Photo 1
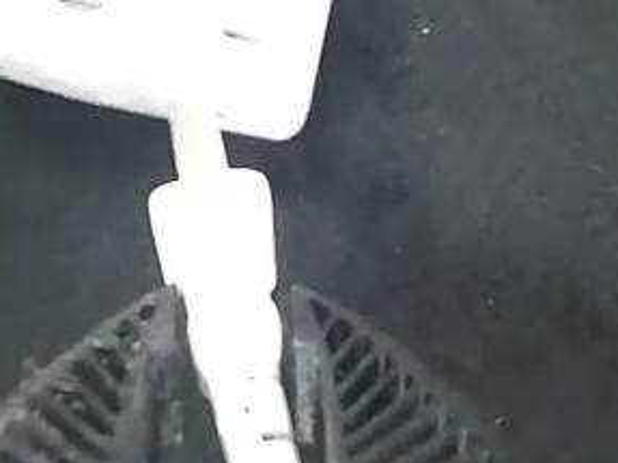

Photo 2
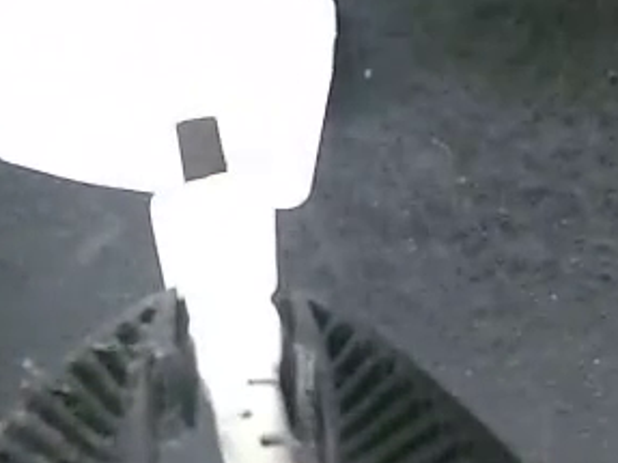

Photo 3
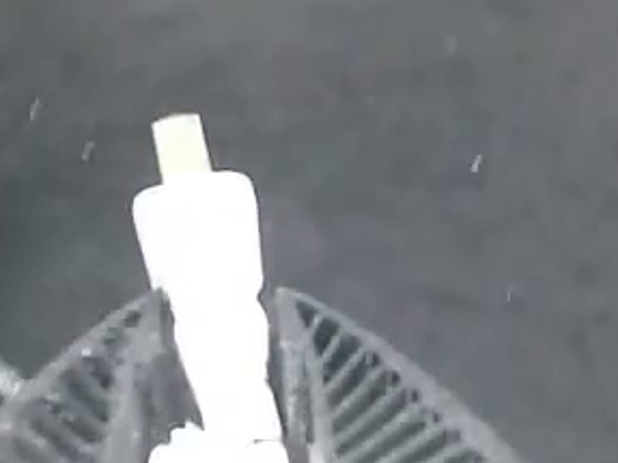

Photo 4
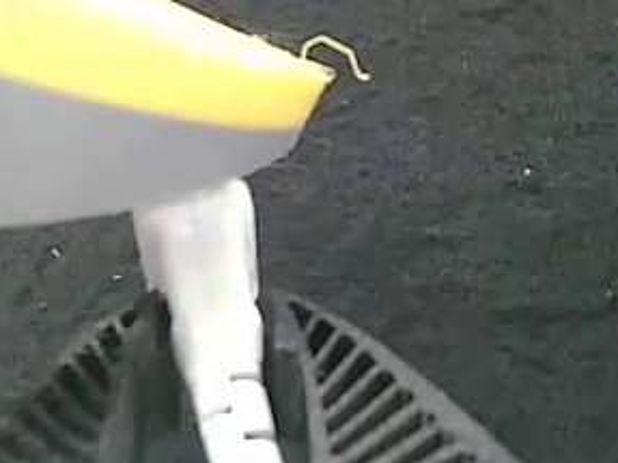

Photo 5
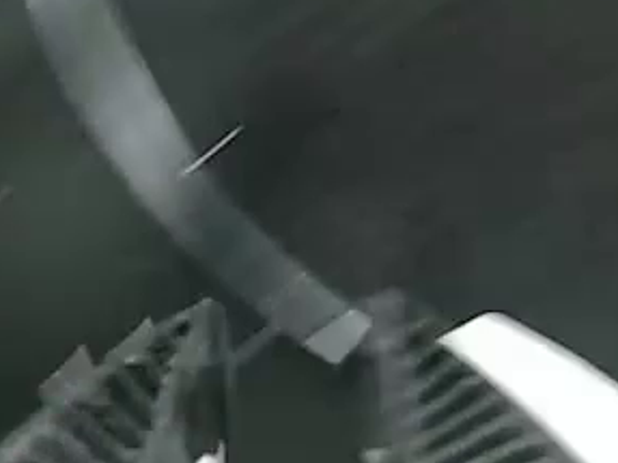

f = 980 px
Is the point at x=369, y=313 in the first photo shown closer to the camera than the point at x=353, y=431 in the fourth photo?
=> No
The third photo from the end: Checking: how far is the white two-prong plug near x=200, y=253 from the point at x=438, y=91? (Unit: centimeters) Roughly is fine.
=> 13 centimeters
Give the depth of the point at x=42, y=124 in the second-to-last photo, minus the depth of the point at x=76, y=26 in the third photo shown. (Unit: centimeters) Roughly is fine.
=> -14 centimeters
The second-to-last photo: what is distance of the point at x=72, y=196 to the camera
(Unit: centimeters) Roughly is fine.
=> 9 centimeters
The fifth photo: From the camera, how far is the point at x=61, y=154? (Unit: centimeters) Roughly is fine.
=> 19 centimeters
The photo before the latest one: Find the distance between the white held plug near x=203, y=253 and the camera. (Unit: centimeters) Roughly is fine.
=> 12 centimeters
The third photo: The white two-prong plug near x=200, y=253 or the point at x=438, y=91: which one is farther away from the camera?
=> The point at x=438, y=91
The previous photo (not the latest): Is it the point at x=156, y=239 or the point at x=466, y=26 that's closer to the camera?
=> The point at x=156, y=239
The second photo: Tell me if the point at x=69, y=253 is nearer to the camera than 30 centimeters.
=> Yes
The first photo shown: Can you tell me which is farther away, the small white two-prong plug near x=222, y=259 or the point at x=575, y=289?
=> The point at x=575, y=289
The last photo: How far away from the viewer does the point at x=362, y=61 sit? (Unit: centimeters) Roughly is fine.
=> 20 centimeters
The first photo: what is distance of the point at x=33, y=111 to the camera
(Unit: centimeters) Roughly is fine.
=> 14 centimeters
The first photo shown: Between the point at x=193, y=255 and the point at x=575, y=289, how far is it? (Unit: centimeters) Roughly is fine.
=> 7 centimeters
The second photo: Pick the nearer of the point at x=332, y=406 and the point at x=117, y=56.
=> The point at x=332, y=406
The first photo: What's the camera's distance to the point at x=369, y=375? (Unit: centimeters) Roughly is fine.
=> 11 centimeters
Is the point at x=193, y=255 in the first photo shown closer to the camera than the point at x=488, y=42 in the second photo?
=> Yes
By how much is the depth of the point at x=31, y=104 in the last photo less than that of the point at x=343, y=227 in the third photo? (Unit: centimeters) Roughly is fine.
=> 3 centimeters
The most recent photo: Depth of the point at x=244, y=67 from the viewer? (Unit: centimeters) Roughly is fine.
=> 20 centimeters
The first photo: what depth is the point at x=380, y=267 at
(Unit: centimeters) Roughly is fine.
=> 15 centimeters
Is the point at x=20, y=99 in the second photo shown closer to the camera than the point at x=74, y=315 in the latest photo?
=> Yes
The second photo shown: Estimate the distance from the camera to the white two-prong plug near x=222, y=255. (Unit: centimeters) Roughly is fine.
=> 12 centimeters
